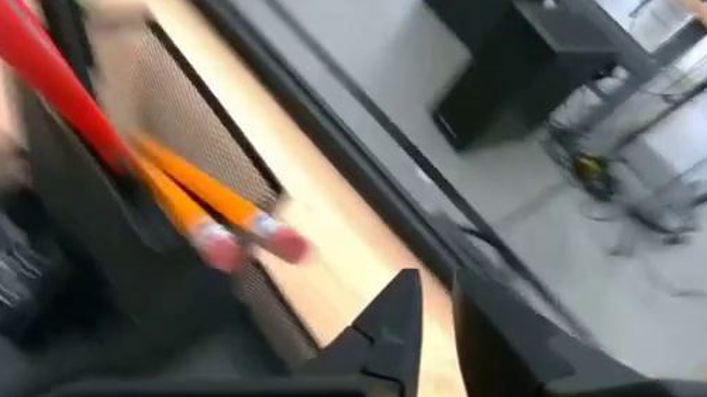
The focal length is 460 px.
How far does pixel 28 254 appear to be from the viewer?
0.697 ft

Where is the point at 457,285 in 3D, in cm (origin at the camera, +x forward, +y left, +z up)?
(9.8, -2.3, -1.9)

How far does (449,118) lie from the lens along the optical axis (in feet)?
6.37

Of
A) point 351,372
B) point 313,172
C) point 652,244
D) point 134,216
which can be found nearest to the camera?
point 351,372

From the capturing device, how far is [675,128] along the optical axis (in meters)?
2.21

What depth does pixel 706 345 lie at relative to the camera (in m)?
1.80

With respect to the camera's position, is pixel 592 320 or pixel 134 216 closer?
pixel 134 216

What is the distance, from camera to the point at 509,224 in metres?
1.71

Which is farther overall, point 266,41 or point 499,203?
point 499,203

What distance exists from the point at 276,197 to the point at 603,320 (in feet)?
5.96

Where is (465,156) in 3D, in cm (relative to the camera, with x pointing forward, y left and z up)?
(187.2, -46.7, 17.1)

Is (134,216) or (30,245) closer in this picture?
(134,216)

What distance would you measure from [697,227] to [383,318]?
272.4 cm

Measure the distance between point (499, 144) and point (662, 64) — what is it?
847 mm

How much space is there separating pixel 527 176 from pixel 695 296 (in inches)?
38.93

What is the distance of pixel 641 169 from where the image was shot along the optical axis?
2.20m

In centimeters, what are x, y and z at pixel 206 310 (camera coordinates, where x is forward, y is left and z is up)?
(22.6, 7.1, -5.5)

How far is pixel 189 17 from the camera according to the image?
35.7cm

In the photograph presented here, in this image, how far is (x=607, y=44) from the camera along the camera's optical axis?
1840 mm

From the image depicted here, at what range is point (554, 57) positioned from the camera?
1.53 meters

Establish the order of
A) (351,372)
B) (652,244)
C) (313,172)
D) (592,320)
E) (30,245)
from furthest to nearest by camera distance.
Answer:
(652,244)
(592,320)
(313,172)
(30,245)
(351,372)

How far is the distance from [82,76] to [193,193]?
0.07 m

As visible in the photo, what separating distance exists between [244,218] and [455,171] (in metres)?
1.73
